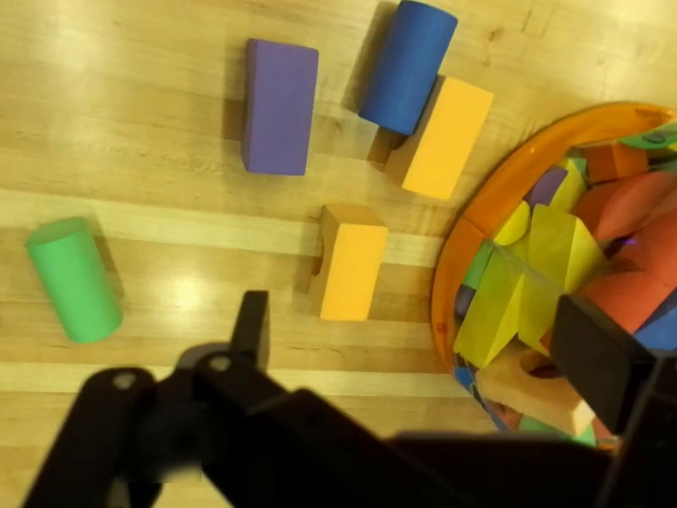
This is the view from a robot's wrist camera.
Question: does the point at (381, 292) exceed 97 centimetres in distance from the camera
Reply YES or NO.
Answer: NO

Question: How far are the point at (381, 292) and the point at (593, 359) from each other in centimeters? No need to be exact. Spell it out.
Answer: twenty-nine centimetres

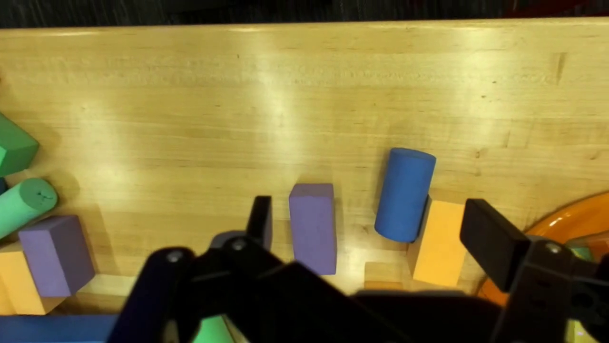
Question: does the point at (438, 263) exceed 10 centimetres in distance from the camera
Reply YES or NO.
Answer: YES

Question: How far are the point at (16, 62) and the point at (470, 16) from each other in centimeters? No need to be exact. Spell it out.
Answer: one hundred eight centimetres

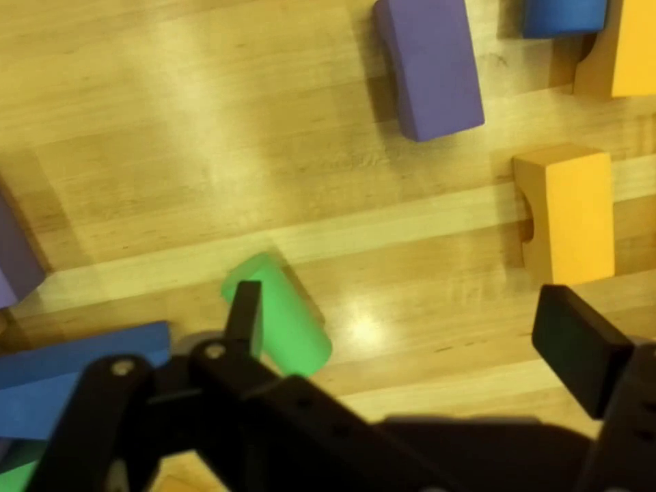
Question: does the point at (406, 391) exceed 20 centimetres in distance from the camera
Reply YES or NO.
Answer: YES

Question: How far are the point at (400, 413) and the point at (96, 117) from each other in centimeters? No need to be exact. Spell it out.
Answer: twenty-eight centimetres

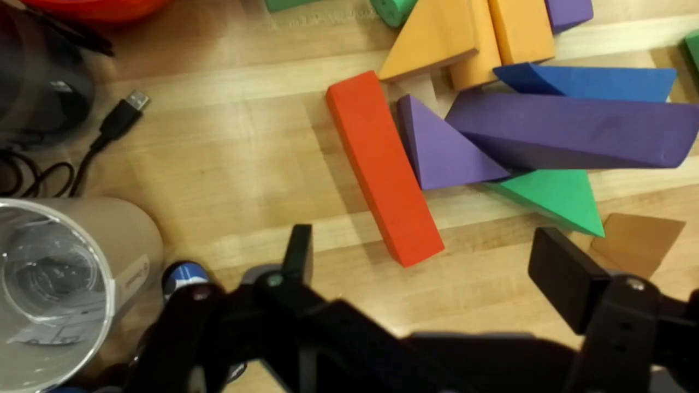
Question: does the point at (342, 23) exceed 50 centimetres in distance from the camera
Reply YES or NO.
Answer: NO

Question: How far are the point at (70, 179) and the point at (103, 179) from each other in centimeters? No need to be exact. Spell it out.
Answer: two centimetres

